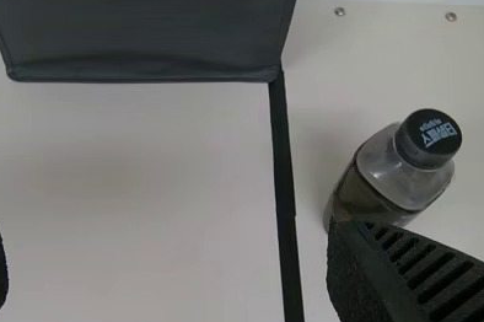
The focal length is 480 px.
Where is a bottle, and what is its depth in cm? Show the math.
Position in the image: (394, 171)
Endpoints: (360, 146), (424, 209)
Apparent size = √((424 − 360)² + (209 − 146)²) = 90 px
Actual size ≈ 6.6 cm
Depth = focal length × actual size / apparent size = 480 × 6.6 / 90 = 35.2 cm
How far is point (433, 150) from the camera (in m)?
0.31
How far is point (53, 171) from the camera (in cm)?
48.0
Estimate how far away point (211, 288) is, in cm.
43.7
